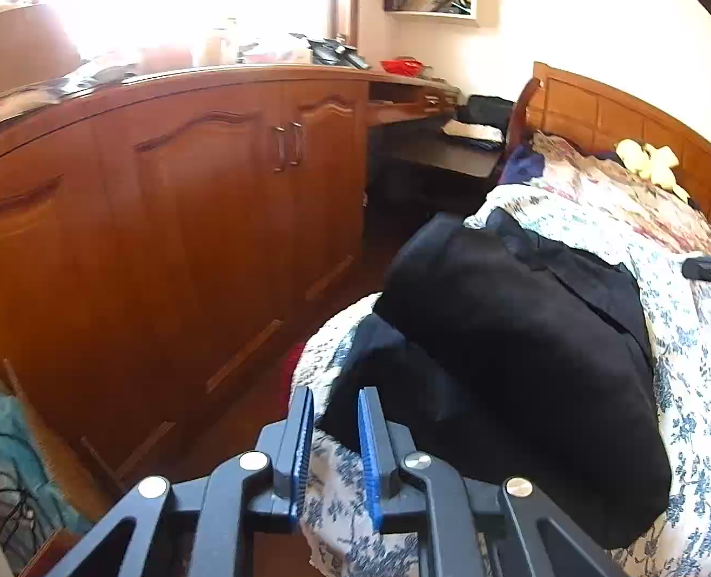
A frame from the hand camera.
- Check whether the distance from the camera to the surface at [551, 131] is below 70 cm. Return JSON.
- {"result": false}
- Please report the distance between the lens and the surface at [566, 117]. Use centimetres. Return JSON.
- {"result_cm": 141.9}
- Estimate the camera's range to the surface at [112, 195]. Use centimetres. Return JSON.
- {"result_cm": 35.0}
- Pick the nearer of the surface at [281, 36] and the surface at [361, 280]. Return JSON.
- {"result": "surface at [281, 36]"}
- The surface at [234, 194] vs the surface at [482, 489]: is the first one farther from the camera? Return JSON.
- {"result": true}
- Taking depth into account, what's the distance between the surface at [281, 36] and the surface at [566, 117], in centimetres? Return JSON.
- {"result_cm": 160.7}
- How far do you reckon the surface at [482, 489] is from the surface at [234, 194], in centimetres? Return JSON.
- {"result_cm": 60.2}
